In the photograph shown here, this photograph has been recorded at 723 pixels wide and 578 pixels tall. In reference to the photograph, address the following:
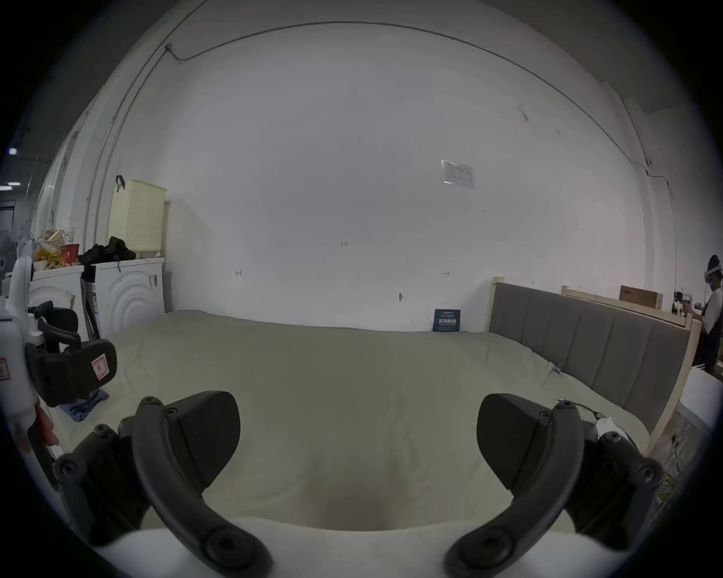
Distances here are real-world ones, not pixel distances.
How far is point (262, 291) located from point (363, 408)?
3.140 feet

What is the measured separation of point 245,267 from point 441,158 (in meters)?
1.373

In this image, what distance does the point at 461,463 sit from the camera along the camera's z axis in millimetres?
304

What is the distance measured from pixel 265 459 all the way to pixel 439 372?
0.597m

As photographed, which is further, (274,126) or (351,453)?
(274,126)

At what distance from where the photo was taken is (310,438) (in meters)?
0.375

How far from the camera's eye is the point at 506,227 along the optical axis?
1.174 m

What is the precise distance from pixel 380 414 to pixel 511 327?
0.880 meters

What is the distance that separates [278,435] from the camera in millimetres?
365

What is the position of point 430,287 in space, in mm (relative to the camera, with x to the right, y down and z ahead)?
(401, -13, 1213)

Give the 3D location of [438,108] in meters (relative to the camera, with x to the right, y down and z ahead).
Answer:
(0.520, -1.234, 1.050)

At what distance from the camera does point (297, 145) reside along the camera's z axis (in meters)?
1.078

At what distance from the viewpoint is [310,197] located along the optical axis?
112.6 centimetres

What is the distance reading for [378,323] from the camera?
4.031 feet

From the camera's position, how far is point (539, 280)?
48.21 inches

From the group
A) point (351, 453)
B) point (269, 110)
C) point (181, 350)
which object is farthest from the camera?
point (269, 110)

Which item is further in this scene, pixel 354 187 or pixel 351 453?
pixel 354 187

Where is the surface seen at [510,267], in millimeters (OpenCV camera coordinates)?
(993, -146, 1205)

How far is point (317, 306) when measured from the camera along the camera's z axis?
3.952 ft

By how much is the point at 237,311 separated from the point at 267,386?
847 mm

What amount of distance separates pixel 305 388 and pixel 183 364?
0.445 m

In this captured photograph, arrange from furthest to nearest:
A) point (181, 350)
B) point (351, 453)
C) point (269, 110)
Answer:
point (269, 110) → point (181, 350) → point (351, 453)

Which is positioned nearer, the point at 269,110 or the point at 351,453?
the point at 351,453
